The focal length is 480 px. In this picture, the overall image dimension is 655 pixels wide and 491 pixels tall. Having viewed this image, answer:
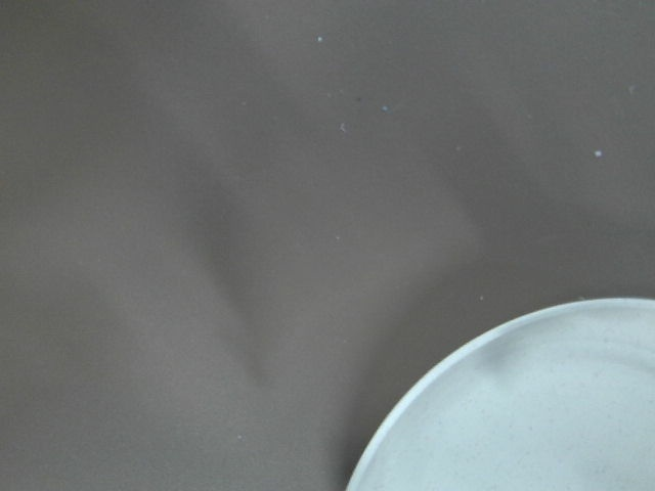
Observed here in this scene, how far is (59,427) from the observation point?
0.591 feet

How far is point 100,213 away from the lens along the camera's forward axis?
0.585ft

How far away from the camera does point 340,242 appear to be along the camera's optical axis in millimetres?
183

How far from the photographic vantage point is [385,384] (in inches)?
7.28

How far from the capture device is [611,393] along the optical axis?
0.607 ft

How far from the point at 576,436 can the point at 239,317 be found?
0.14 meters

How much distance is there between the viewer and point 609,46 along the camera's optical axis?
185mm

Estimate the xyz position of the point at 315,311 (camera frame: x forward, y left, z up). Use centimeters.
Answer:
(18.3, 0.5, -2.4)

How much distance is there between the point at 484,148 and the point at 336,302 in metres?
0.08

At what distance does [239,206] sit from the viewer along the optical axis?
181mm

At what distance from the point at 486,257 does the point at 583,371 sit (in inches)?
2.28

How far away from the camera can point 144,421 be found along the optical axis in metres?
0.18

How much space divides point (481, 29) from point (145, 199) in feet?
0.47

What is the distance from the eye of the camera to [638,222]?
0.616 feet

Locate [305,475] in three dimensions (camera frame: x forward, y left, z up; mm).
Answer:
(184, 9, -88)

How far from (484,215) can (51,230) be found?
0.16 meters

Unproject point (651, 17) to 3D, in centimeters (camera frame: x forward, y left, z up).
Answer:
(18.5, -12.7, 9.1)

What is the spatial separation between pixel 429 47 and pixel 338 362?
4.96 inches
